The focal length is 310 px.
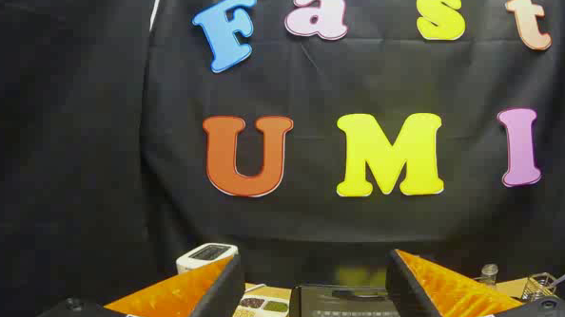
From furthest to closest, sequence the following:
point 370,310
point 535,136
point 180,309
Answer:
point 535,136 → point 370,310 → point 180,309

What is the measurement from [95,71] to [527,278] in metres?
1.615

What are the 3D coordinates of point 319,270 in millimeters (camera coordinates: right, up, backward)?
(105, -407, -899)

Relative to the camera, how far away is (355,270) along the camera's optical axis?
867 mm

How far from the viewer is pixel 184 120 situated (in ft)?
3.309

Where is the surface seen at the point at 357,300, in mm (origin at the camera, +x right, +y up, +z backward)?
(135, -321, -526)

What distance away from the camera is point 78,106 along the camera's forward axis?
792 mm

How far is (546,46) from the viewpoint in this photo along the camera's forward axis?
71.0cm

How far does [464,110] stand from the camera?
821 mm

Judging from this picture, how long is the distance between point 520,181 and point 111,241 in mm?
1338

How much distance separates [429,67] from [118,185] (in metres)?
1.132

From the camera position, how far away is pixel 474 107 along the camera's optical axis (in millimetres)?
809

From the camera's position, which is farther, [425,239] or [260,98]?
[260,98]

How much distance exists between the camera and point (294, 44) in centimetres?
95.9

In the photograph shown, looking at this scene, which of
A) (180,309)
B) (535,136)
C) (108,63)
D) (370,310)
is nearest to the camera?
(180,309)

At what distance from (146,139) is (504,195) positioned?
121.3 centimetres

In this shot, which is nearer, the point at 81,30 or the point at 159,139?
the point at 81,30

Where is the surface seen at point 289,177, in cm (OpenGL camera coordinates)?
(2.1, -6.9, -94.1)

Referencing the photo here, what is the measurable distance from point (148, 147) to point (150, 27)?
528 millimetres

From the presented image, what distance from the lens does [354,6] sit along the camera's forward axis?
918 mm

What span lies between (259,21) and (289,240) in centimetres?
85.7

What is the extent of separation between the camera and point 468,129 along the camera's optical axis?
810 millimetres
